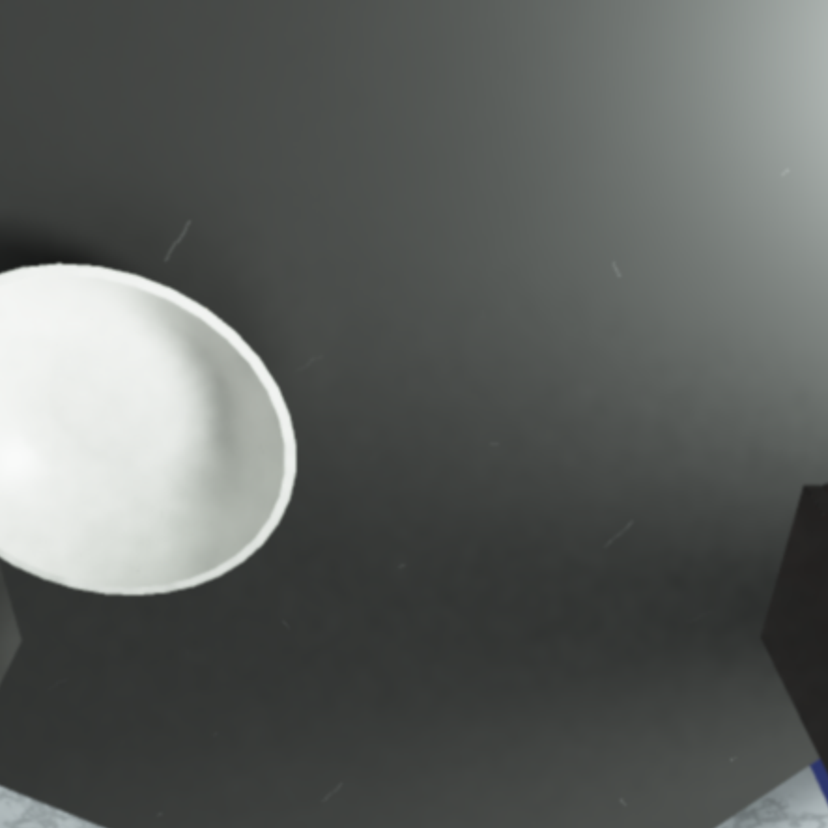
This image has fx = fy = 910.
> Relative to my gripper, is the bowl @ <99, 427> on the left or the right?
left
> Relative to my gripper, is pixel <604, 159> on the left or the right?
right
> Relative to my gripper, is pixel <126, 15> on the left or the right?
left
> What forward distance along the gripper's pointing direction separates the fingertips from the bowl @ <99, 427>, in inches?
7.5
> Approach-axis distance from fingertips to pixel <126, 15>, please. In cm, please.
19.1
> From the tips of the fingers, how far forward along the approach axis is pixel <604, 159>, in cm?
19.1
